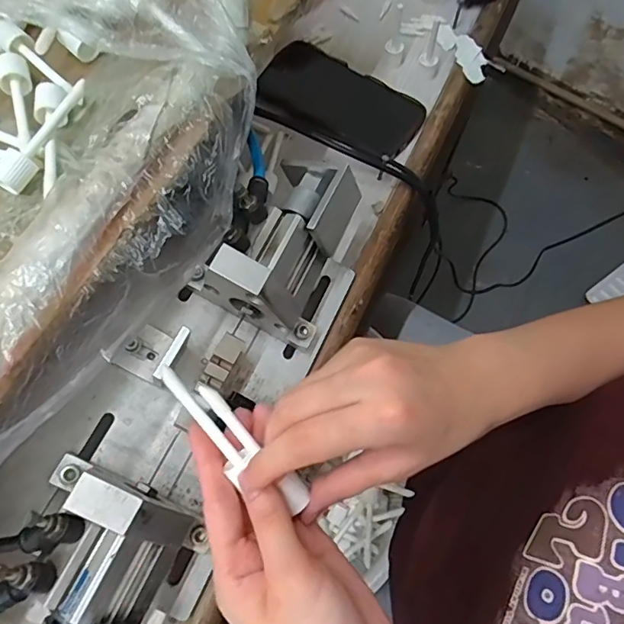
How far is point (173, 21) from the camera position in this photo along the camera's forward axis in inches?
11.87

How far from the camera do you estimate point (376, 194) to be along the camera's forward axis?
0.475m

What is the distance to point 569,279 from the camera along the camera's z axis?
130.7 cm

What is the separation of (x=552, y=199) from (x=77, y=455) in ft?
4.599

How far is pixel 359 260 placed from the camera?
443 millimetres

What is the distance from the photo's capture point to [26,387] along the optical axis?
0.247m

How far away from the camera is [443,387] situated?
247 millimetres

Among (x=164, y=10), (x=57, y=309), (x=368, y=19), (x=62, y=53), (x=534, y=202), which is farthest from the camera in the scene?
(x=534, y=202)

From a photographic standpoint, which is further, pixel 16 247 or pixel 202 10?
pixel 202 10

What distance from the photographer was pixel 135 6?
0.296m

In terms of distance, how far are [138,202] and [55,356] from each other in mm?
95

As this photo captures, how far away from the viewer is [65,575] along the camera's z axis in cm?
26.8

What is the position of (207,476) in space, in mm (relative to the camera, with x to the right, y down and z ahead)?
(-54, 85, 259)

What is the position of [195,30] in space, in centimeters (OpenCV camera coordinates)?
(-7.0, -17.0, 30.4)

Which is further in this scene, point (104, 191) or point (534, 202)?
point (534, 202)

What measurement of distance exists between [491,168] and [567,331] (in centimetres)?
122.9

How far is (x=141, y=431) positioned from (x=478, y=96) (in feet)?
4.930

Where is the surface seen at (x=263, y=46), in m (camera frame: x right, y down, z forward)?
(-0.032, -0.176, 0.335)

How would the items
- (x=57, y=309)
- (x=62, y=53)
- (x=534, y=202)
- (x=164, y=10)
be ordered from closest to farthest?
(x=57, y=309), (x=164, y=10), (x=62, y=53), (x=534, y=202)

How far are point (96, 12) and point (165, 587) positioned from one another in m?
0.361

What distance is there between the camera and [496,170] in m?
1.397

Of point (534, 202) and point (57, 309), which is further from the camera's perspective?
point (534, 202)
